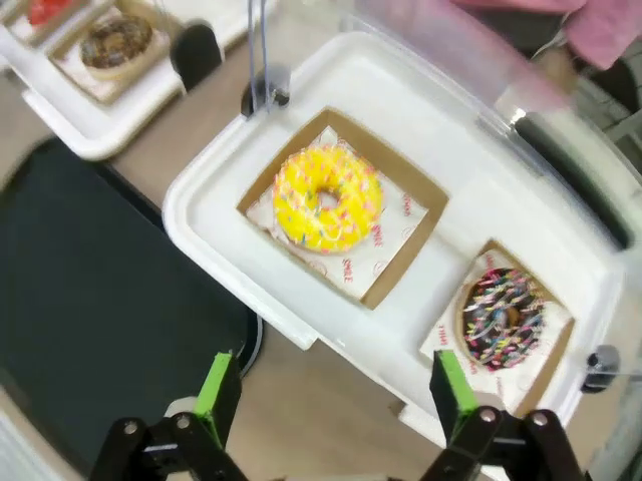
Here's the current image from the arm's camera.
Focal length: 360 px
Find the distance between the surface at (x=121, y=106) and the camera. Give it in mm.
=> 323 mm.
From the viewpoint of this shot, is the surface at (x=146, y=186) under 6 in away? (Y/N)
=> N.
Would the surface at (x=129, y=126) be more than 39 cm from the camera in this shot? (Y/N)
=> N.
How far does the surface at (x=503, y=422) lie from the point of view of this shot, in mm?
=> 89 mm.
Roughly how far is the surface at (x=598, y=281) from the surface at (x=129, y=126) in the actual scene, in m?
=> 0.543 m.
